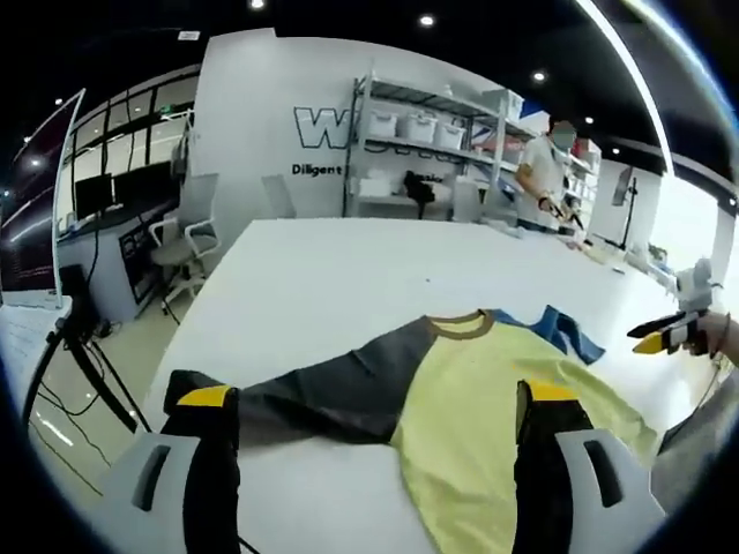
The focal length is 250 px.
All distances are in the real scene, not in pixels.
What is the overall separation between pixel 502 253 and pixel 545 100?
4226 mm

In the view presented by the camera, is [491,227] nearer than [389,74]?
Yes

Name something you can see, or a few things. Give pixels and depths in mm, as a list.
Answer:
- person (539, 173): 1272 mm

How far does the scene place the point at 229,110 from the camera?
5.436 feet

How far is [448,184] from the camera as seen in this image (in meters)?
2.348

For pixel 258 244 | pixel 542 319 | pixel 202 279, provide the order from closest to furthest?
pixel 542 319 < pixel 258 244 < pixel 202 279

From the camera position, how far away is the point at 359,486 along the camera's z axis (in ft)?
0.499

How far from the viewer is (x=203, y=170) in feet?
5.783

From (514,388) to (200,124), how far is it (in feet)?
9.151

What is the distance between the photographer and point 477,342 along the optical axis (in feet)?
1.108

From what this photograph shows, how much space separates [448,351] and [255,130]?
2.562 m

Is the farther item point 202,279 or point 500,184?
point 500,184

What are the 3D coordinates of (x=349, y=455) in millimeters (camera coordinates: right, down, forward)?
(-23, 165, 181)

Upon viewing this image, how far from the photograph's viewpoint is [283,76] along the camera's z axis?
175.8cm

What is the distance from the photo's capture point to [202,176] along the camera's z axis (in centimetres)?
143.0

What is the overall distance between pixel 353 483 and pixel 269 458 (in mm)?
80

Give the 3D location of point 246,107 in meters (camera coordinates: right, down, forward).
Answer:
(-1.265, -1.661, 1.741)

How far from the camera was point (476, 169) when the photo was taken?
2.834 meters
